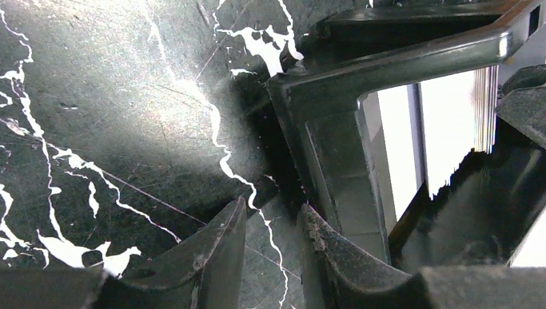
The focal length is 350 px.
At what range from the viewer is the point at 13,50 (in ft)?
0.296

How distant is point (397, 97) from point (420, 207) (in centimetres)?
7.1

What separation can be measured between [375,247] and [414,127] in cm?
6.0

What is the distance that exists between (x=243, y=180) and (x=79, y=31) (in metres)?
0.080

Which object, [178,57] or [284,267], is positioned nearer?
[178,57]

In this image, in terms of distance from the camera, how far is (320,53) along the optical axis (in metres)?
0.132

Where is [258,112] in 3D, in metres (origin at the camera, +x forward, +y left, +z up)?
(0.144, 0.006, 0.017)

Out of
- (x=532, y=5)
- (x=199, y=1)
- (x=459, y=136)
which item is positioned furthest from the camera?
(x=459, y=136)

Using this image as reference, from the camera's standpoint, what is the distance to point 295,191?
6.69 inches

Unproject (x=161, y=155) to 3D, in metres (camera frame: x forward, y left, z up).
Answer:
(0.123, 0.040, 0.000)

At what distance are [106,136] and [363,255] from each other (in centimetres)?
8.5

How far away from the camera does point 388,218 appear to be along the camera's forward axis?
0.166m

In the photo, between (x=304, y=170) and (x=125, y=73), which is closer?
(x=125, y=73)

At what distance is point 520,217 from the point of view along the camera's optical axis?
169mm

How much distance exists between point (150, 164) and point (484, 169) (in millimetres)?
181

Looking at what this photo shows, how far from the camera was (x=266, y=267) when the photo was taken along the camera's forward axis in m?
0.171

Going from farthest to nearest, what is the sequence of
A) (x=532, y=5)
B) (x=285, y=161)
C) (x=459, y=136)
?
(x=459, y=136) → (x=285, y=161) → (x=532, y=5)

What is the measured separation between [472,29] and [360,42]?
0.142 ft

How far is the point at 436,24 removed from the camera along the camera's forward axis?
0.109 metres

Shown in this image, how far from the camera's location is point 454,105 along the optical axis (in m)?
0.175

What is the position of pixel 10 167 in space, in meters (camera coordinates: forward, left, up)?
(0.096, 0.073, -0.004)

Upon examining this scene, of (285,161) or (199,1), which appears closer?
(199,1)

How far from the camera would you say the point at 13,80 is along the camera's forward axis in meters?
0.092
